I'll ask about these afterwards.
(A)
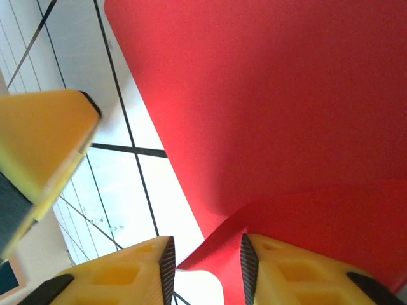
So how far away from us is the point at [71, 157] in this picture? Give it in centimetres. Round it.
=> 9 cm
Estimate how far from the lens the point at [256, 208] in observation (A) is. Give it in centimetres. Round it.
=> 8 cm
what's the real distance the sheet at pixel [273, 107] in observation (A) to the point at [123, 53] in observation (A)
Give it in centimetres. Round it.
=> 8 cm
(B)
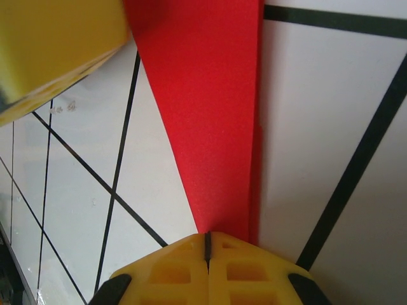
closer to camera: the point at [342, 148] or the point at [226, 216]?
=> The point at [342, 148]
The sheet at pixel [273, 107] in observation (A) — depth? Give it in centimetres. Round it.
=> 7 cm
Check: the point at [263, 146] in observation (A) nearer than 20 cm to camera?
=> Yes
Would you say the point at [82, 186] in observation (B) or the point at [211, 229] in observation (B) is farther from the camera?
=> The point at [82, 186] in observation (B)
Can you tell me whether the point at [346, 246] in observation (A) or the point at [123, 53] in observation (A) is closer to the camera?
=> The point at [346, 246] in observation (A)
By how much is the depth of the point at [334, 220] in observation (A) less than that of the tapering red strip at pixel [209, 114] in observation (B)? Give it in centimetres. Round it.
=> 2 cm
